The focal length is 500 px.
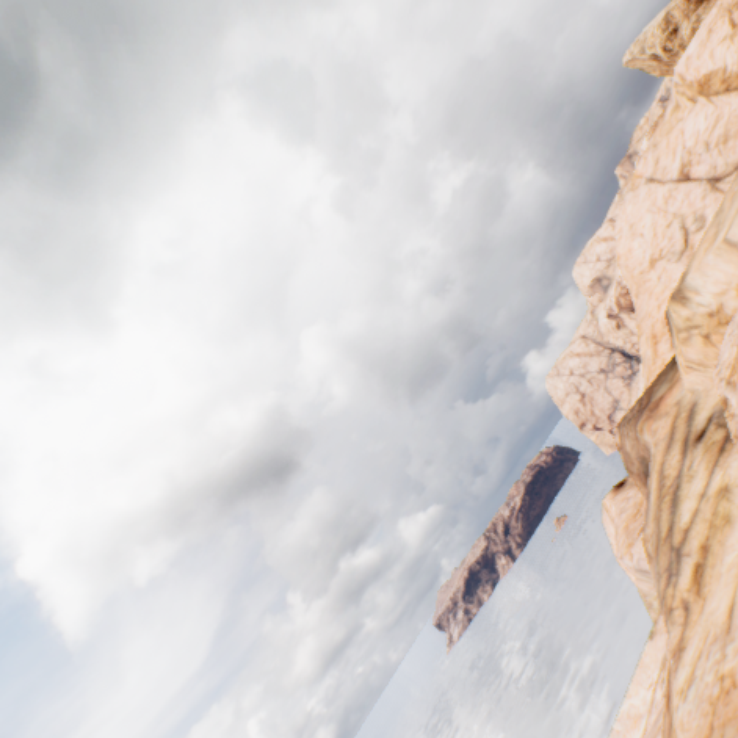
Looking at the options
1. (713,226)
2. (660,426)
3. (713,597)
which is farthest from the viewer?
(660,426)

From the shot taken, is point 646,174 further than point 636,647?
No

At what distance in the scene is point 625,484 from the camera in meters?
32.2

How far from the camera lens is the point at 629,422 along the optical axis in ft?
53.7

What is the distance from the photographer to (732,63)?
59.8ft

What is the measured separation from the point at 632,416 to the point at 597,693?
231 feet

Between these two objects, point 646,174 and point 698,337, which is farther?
point 646,174

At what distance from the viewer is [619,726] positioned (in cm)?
1864

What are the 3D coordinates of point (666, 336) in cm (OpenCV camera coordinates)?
(1229, -132, 2223)

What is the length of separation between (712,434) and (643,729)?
1247 centimetres

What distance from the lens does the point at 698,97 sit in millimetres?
20557

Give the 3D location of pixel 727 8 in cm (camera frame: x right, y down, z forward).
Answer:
(1171, -1185, 1800)

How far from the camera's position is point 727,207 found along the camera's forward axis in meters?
10.1

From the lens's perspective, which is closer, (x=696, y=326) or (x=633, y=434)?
(x=696, y=326)

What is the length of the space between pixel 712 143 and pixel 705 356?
13.2 meters

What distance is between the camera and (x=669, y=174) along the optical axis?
2281cm

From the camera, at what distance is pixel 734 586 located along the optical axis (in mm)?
8337

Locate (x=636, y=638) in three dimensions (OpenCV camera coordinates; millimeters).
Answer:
(34743, 35542, 68578)

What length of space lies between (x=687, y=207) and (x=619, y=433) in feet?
35.5

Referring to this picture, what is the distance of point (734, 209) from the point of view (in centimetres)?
983

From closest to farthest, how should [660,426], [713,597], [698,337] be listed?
[713,597], [698,337], [660,426]

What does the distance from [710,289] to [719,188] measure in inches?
515

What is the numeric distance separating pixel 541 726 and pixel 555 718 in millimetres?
4483
